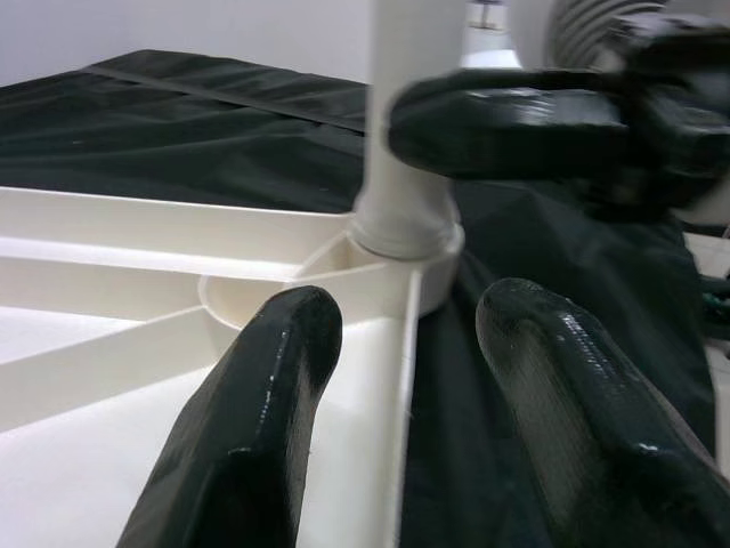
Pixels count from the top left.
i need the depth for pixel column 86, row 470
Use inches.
Approximately 6.3 in.
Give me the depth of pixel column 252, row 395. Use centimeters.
Pixel column 252, row 395 sits about 6.2 cm away.
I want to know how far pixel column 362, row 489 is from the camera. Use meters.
The camera is 0.147 m from pixel column 362, row 489.
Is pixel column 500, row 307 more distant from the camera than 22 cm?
no
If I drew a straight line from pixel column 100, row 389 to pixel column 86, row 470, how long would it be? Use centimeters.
Just about 3.0 cm.
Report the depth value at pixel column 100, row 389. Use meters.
Looks like 0.178 m.
